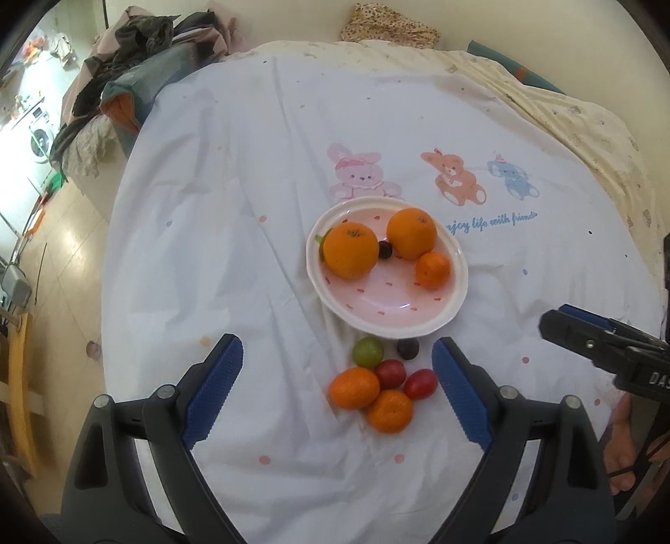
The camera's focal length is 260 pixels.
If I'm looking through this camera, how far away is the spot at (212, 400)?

Around 7.7 centimeters.

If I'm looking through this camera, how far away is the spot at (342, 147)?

Around 41.1 centimeters.

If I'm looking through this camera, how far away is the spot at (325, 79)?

Around 55.1 centimeters.

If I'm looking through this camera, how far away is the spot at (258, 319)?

Around 24.5 centimeters.

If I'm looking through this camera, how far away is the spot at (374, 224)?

Around 34.0 centimeters.

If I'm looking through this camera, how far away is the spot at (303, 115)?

Around 43.5 centimeters.

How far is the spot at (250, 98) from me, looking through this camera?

Somewhere near 44.5 centimeters.

